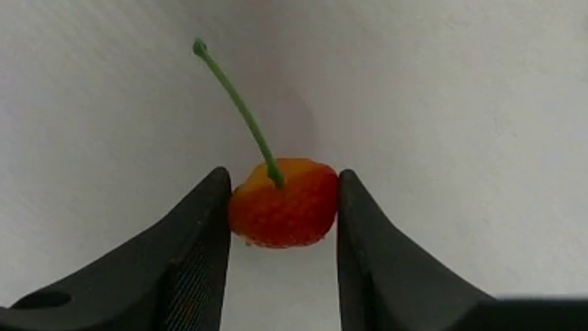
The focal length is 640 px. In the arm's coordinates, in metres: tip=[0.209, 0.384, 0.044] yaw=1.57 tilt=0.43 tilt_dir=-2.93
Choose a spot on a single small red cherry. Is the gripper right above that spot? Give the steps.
Single small red cherry: at (286, 205)
Going straight down, the gripper lands at: (283, 180)
Error right in the image ≈ 0.002 m
Error up in the image ≈ 0.000 m
Image right, in the arm's axes = (cos(yaw), sin(yaw)) = (cos(1.57), sin(1.57)) = (0.001, 1.000)
Image up, in the arm's axes = (-sin(yaw), cos(yaw)) = (-1.000, 0.001)
Move = error right × image right + error up × image up = 0.002 × (0.001, 1.000) + 0.000 × (-1.000, 0.001) = (0.000, 0.002) m
Target = tip + move = (0.209, 0.384) + (0.000, 0.002) = (0.209, 0.386) m
Length of the move = √(0.000² + 0.002²) = 0.002 m
Lined up (within 0.02 m)? 0.002 < 0.02, so yes
